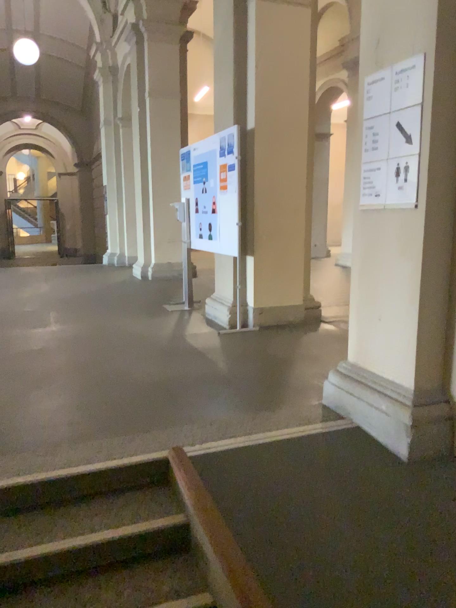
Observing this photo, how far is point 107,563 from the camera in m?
2.02

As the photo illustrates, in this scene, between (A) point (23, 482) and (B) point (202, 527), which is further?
(A) point (23, 482)

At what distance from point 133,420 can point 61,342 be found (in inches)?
77.0

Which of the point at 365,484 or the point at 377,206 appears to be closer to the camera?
the point at 365,484

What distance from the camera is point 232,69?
476cm

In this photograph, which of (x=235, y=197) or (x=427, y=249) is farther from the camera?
(x=235, y=197)

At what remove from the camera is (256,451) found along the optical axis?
245cm

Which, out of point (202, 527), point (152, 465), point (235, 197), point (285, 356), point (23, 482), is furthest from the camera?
point (235, 197)

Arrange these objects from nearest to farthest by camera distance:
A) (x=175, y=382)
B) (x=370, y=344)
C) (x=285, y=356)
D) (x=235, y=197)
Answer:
(x=370, y=344) < (x=175, y=382) < (x=285, y=356) < (x=235, y=197)

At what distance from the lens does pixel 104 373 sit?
3666mm

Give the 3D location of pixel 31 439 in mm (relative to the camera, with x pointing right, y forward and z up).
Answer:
(-1004, 2576, -727)

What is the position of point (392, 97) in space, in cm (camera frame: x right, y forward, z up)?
(80, 243, 97)

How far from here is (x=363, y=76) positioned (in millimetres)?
2586

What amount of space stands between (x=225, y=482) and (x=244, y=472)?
0.12 metres

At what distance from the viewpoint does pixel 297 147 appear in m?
4.95

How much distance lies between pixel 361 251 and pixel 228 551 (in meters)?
1.68

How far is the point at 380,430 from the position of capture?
2514 millimetres

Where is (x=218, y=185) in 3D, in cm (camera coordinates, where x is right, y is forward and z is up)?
(-8, 478, 106)

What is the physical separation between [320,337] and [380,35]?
276 cm

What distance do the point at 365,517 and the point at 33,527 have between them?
1.35 metres

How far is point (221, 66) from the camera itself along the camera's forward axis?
483cm

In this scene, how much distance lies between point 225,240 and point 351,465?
2888 mm

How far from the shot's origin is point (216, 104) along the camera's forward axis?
16.2 feet
